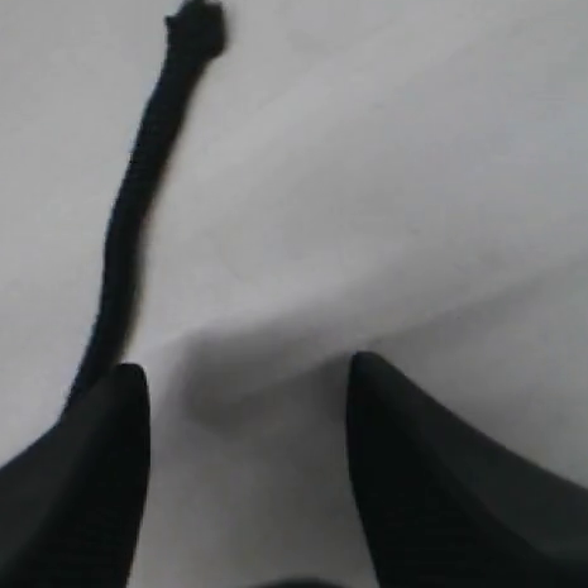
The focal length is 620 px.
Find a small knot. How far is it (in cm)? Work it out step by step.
Location: (195, 28)
Endpoints: (168, 31), (224, 24)
Size in the image = sqrt((224 - 168)^2 + (31 - 24)^2) = 56 px
Real size ≈ 1.2 cm
Distance = focal length * real size / size in the image = 620 * 1.2 / 56 = 13.3 cm
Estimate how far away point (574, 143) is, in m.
0.115
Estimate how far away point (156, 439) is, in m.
0.138
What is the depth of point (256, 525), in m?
0.132
